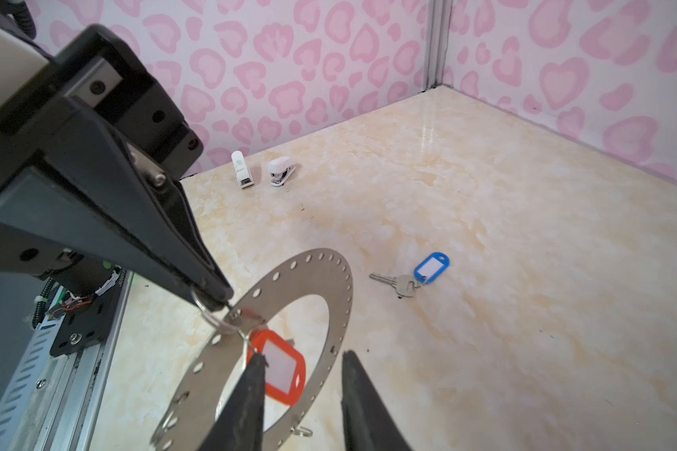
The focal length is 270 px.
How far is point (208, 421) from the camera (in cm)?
11.8
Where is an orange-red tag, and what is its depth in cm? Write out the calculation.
Location: (286, 366)
Opposite edges: (271, 330), (293, 404)
Apparent span = sqrt((293 - 271)^2 + (404 - 330)^2) = 77 px
True span: about 3.3 cm
Depth = focal length * true span / apparent span = 270 * 3.3 / 77 = 11.6 cm
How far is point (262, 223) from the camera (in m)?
0.431
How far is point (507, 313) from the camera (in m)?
0.261
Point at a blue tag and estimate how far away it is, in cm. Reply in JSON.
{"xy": [434, 264], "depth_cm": 31.1}
